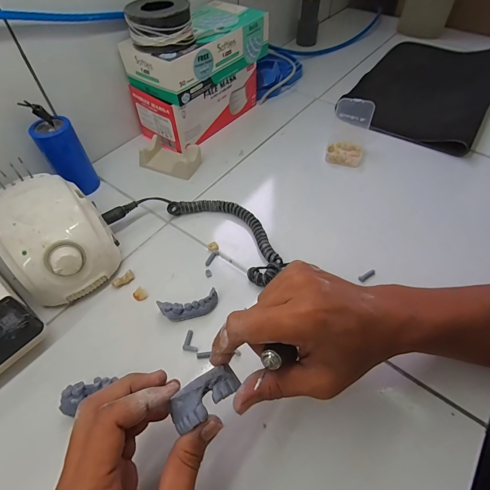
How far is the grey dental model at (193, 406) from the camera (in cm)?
23.0
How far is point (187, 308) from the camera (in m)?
0.332
